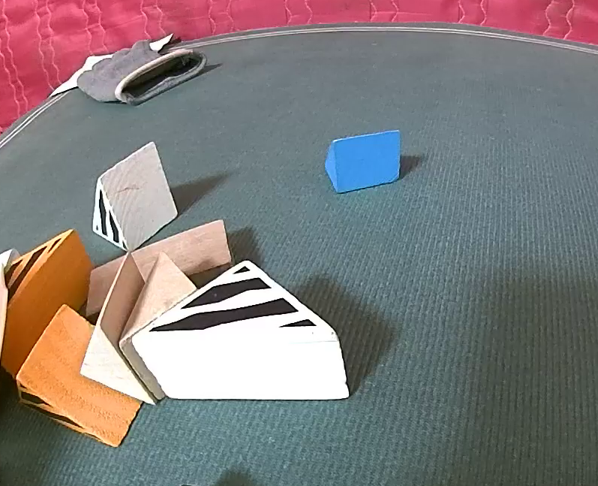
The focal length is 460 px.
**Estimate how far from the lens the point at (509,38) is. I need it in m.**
0.416 metres

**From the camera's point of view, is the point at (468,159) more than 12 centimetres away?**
yes

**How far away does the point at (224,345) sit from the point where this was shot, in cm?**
11.7 centimetres

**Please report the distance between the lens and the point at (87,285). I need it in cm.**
17.5 centimetres

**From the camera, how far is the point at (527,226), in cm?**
17.4 centimetres

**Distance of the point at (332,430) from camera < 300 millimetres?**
yes

